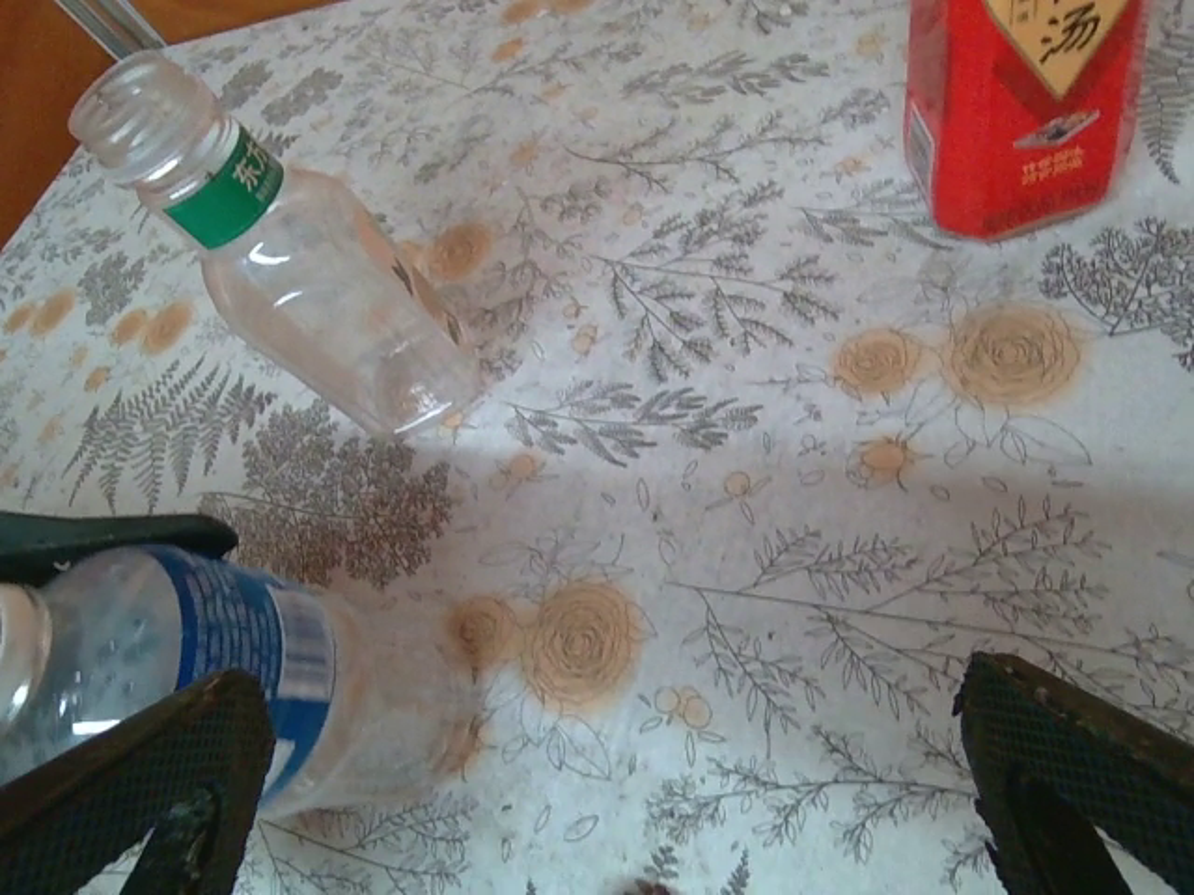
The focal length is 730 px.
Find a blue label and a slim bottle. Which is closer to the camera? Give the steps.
Blue label: pixel (258, 623), depth ≈ 17.5 cm
Slim bottle: pixel (305, 278), depth ≈ 24.8 cm
Depths: 17.5 < 24.8
Closer: blue label
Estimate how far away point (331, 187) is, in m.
0.258
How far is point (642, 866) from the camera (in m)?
0.209
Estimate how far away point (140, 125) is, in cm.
20.5
